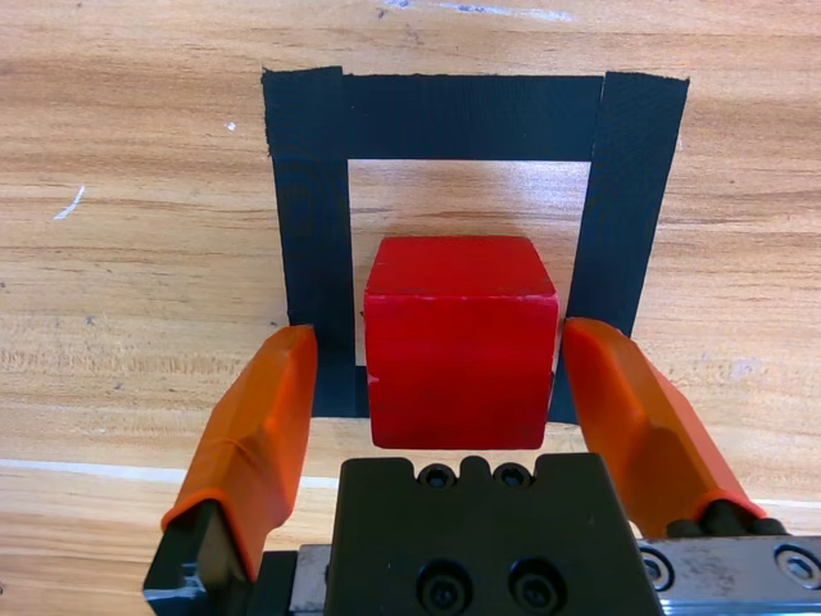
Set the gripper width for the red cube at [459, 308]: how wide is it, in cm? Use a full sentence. The width of the red cube at [459, 308] is 3.9 cm.
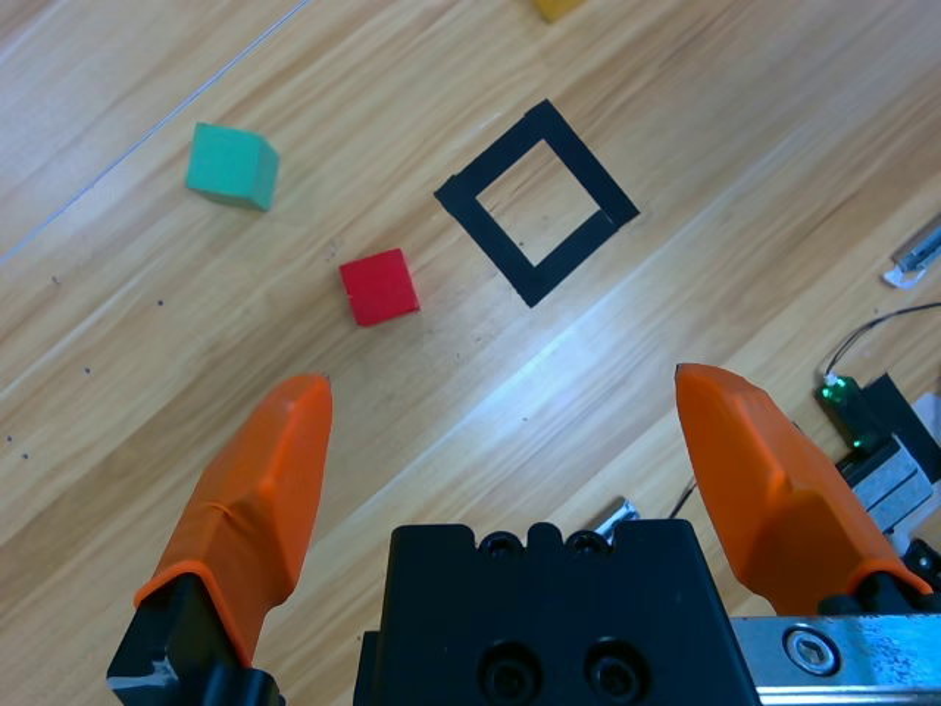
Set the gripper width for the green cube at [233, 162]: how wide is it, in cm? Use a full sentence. The width of the green cube at [233, 162] is 5.0 cm.
